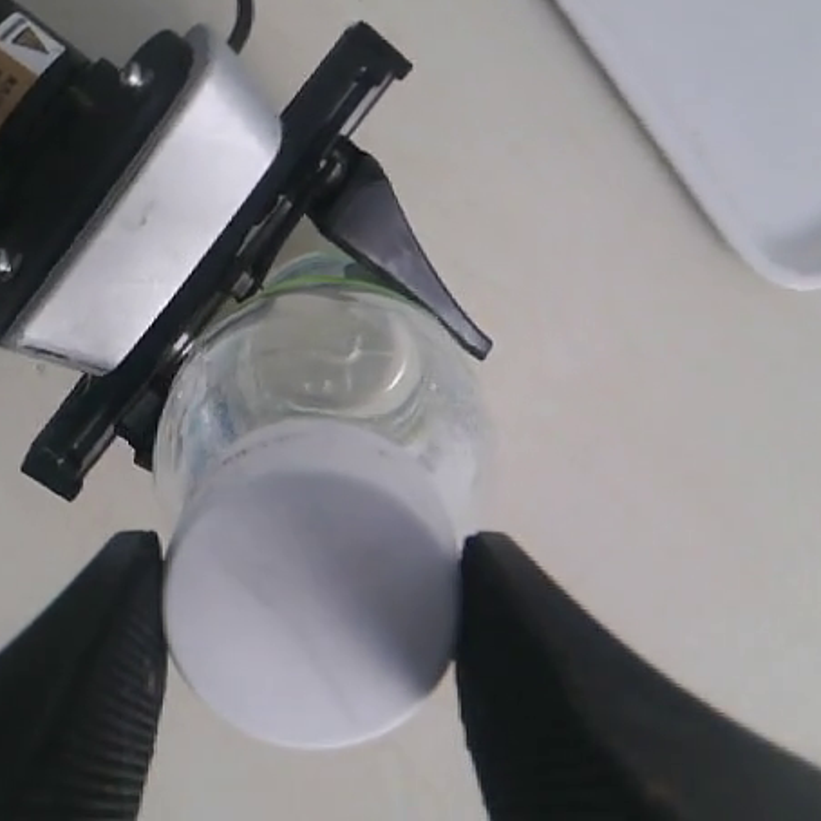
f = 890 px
* **the tray near (758, 80) lateral offset:** 18.1 cm right.
* **the white bottle cap near (310, 608) lateral offset:** 0.1 cm left.
* **gripper advance to level with the tray near (758, 80):** 26.7 cm.
